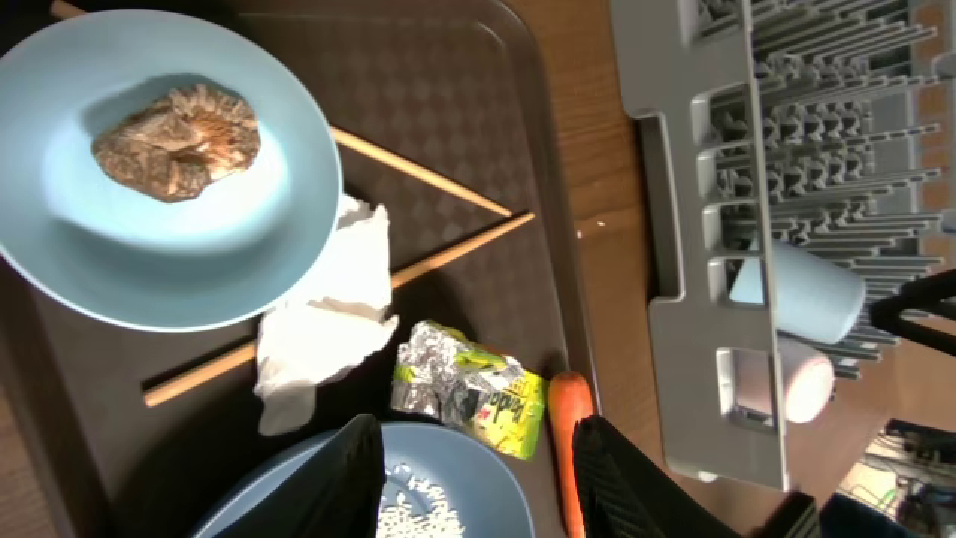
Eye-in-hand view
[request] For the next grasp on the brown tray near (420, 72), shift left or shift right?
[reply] Left
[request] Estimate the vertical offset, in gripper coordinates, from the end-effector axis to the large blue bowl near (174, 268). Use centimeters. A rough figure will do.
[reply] Down: 2 cm
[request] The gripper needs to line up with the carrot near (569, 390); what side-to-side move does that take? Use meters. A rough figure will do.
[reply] Right: 0.06 m
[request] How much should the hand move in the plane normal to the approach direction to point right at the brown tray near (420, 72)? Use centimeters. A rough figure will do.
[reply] Left: 4 cm, up: 5 cm
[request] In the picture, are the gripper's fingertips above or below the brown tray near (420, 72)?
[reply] Below
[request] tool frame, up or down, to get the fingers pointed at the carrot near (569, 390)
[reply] Down
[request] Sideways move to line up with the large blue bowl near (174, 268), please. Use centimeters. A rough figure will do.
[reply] Left: 14 cm
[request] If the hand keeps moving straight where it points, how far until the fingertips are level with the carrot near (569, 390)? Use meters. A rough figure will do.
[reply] Approximately 0.19 m
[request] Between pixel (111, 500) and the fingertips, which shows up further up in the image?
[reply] The fingertips
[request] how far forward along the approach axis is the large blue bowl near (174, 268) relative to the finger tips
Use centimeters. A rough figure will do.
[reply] Approximately 12 cm
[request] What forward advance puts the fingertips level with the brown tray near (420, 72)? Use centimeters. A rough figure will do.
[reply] Approximately 24 cm
